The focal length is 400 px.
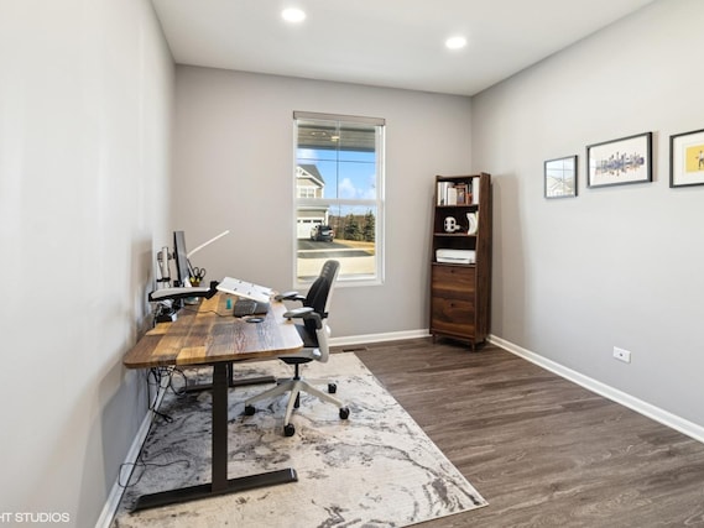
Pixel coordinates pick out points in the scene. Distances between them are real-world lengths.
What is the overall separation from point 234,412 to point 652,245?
10.0 ft

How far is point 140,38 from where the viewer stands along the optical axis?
2.40 m

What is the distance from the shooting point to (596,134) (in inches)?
120

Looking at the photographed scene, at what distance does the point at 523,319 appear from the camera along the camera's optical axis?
3.91 metres

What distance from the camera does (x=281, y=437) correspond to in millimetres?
2412

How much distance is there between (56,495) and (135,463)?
983 mm

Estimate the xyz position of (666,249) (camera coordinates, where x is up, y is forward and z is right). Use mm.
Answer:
(97, 2563, 2067)

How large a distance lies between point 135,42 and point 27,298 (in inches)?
71.6

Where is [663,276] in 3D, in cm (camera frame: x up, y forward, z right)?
(-8, 258, 207)

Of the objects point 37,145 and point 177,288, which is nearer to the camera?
point 37,145

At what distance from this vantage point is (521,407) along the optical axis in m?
2.82

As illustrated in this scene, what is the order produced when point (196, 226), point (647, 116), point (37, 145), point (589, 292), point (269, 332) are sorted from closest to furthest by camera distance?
point (37, 145) → point (269, 332) → point (647, 116) → point (589, 292) → point (196, 226)

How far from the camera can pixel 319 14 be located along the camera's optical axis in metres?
2.87

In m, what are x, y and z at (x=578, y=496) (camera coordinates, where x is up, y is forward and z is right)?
(-1.11, 1.87, 1.08)

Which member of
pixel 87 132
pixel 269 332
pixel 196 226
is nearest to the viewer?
pixel 87 132

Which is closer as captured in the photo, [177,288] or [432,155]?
[177,288]

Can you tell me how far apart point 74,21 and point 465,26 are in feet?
8.53

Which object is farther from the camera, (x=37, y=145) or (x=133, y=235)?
(x=133, y=235)

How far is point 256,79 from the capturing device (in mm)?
3964

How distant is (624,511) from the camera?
177 cm

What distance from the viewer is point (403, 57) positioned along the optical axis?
356 cm

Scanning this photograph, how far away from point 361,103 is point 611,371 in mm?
3393

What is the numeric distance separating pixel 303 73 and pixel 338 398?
3.06 meters
